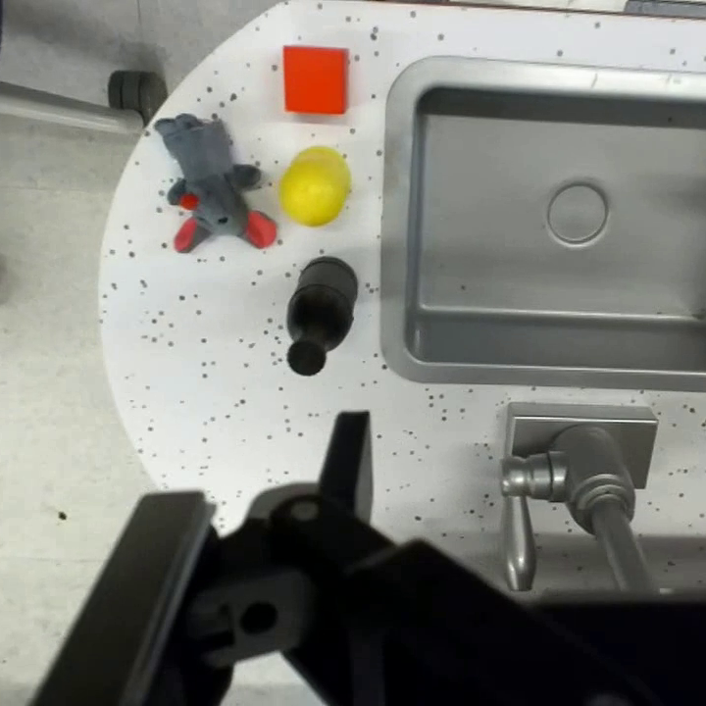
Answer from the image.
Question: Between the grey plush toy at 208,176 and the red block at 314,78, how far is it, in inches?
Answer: 2.8

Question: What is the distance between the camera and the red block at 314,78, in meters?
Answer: 0.338

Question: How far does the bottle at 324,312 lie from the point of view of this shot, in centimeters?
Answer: 33.7

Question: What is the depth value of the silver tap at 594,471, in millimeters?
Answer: 393

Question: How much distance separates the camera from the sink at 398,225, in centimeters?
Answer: 39.5

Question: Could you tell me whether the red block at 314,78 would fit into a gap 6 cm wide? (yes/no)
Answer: Yes.

